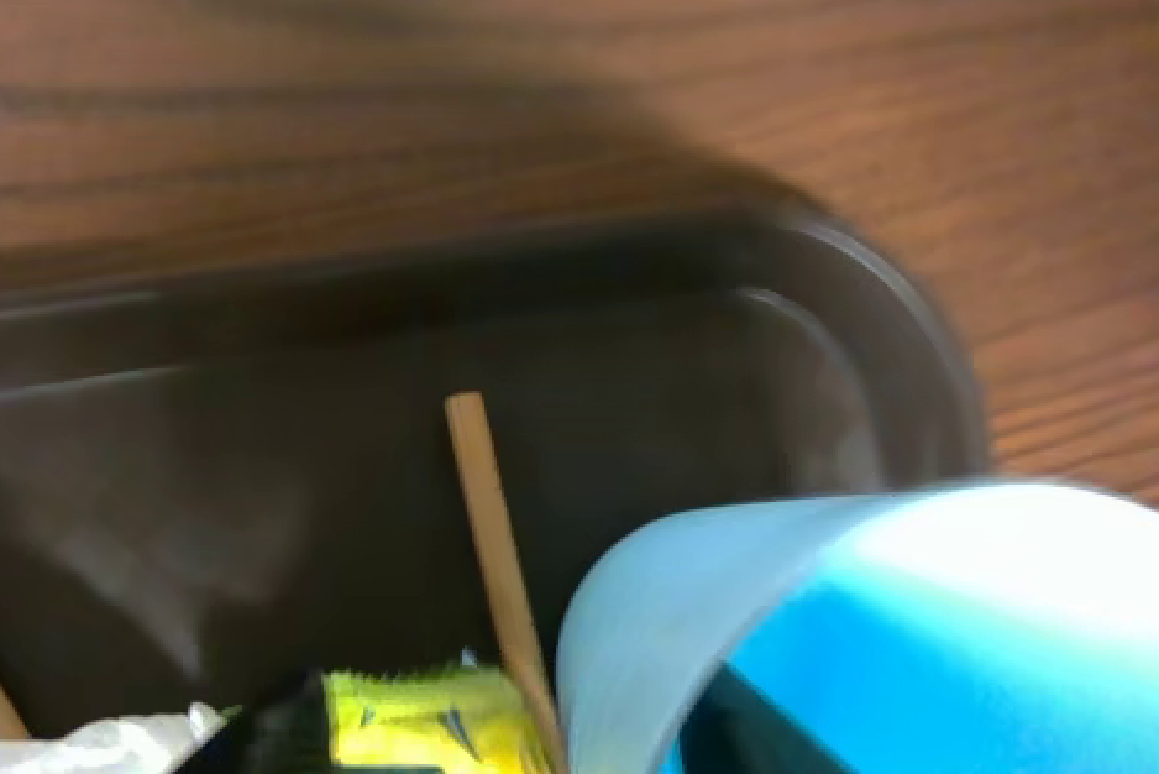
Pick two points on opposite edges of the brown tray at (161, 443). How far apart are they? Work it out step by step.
True size: about 7.4 cm
Edges: (308, 267), (355, 665)
Apparent size = sqrt((355 - 308)^2 + (665 - 267)^2) = 401 px
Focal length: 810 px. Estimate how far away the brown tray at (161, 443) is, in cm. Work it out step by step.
Depth = focal length * true size / apparent size = 810 * 7.4 / 401 = 14.9 cm
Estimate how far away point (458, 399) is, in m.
0.150
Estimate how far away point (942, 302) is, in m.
0.176
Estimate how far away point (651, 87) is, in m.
0.167
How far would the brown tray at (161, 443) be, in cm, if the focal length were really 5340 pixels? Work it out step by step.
Depth = focal length * true size / apparent size = 5340 * 7.4 / 401 = 98.5 cm
